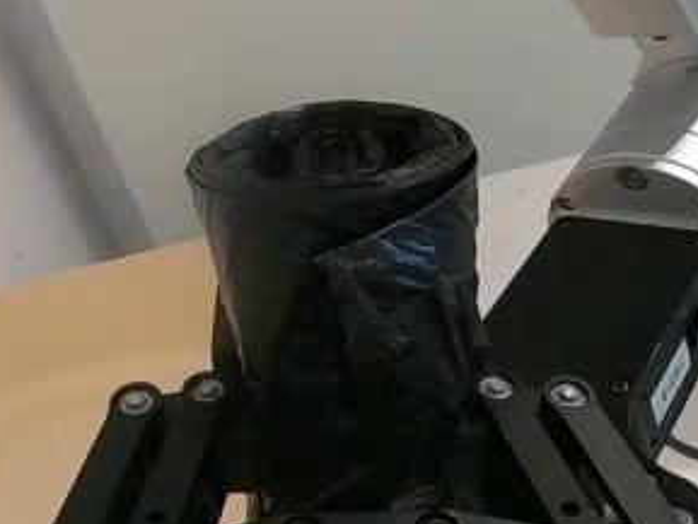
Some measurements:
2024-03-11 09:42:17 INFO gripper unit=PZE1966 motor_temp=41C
What's the depth of the garbage bag @ (x=344, y=276) in this frame? Reply in plain English. Depth: 14.0 cm.
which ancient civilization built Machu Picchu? The Inca
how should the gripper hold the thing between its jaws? Gently, so the thin plastic doesn't tear or unroll.
In this picture, how far from the camera is the spot at pixel (x=119, y=30)? Reply in plain English. Roughly 81.2 cm from the viewpoint.
What's the straight distance from the spot at pixel (x=455, y=85) over to the garbage bag @ (x=344, y=276)? Reply in plain English. Straight line: 75.9 cm.
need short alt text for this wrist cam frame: Roll of black plastic bags between gripper jaws
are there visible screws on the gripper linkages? Yes, there are silver screws at the linkage joints.
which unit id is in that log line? The unit id is PZE1966.
For this image, is the spot at pixel (x=547, y=305) less than 40 cm away from the camera? Answer yes or no. yes
